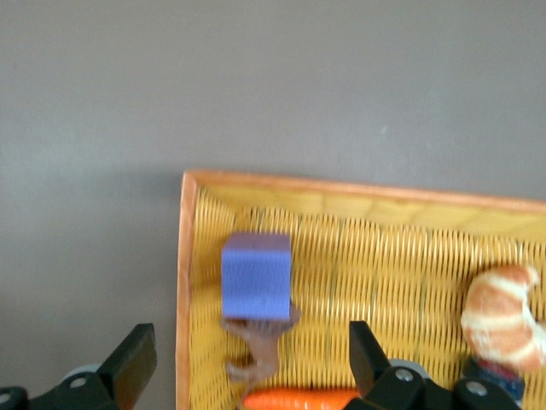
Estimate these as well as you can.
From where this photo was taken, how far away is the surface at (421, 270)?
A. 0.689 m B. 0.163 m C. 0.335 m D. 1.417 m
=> C
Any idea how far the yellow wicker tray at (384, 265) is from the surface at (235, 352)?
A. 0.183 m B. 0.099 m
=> A
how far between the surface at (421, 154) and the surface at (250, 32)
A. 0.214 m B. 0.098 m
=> A
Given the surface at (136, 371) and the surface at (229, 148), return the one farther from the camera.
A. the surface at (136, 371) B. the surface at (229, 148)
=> B
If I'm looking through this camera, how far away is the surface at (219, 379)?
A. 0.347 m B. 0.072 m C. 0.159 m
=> A
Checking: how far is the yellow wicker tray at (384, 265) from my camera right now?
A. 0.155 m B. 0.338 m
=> B
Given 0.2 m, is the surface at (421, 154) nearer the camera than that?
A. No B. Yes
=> A
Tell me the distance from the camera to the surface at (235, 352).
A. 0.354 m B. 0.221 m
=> A
